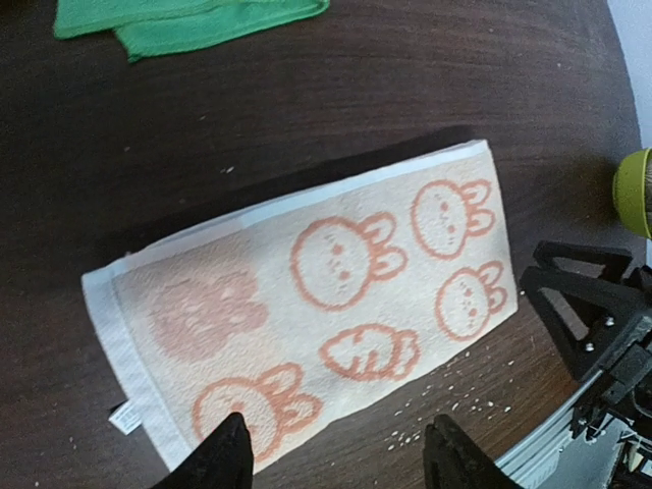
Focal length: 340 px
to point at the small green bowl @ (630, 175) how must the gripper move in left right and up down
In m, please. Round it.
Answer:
right 0.33 metres; up 0.05 metres
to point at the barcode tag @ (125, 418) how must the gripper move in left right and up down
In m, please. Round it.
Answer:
left 0.12 metres; down 0.06 metres
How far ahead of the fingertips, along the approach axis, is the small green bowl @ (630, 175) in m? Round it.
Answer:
0.23 metres
